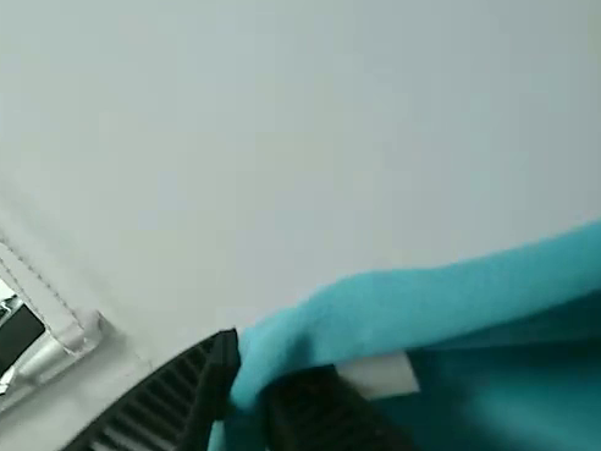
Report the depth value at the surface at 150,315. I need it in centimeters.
60.4 centimeters
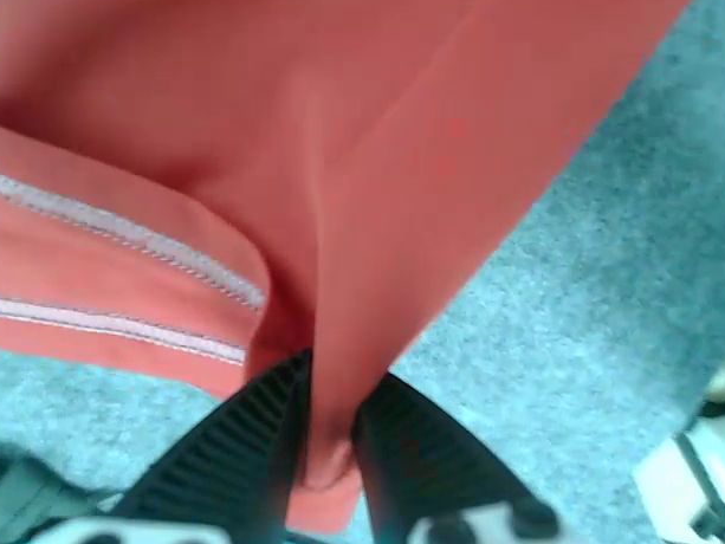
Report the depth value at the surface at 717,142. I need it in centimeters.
16.8 centimeters
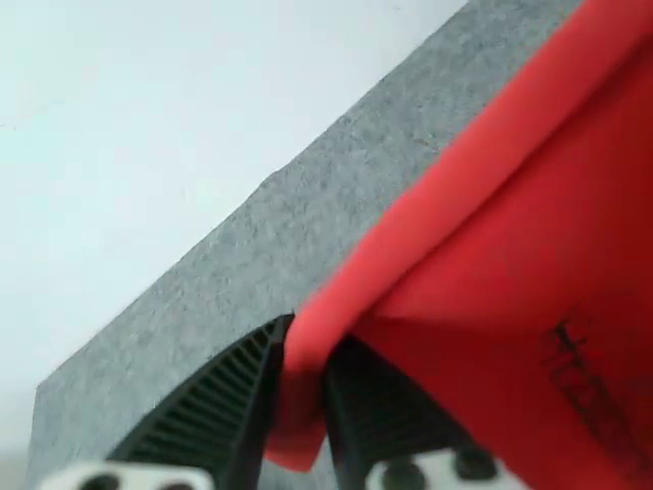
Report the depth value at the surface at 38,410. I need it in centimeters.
50.5 centimeters
